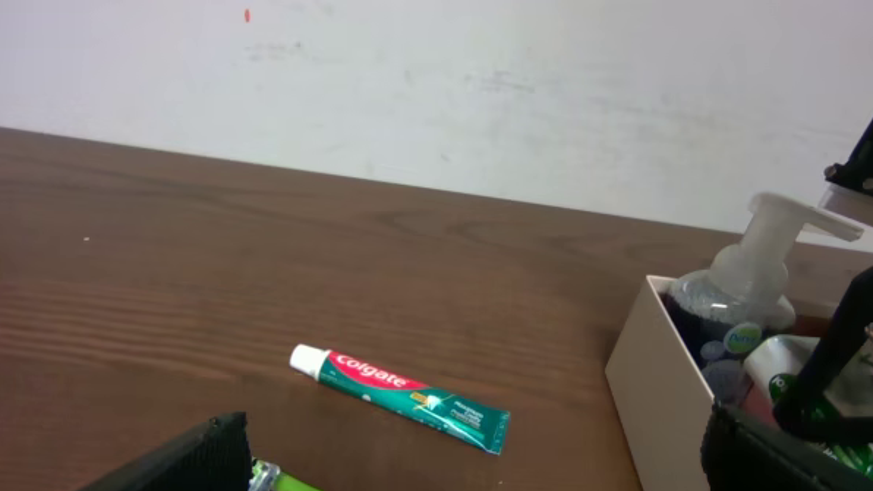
finger-to-Colgate toothpaste tube at (426, 403) gap: 21.1 centimetres.
the bottle at (730, 308) distance from lens: 28.4 centimetres.
the bottle at (730, 308) L-R distance from jaws: Right by 15.8 centimetres.
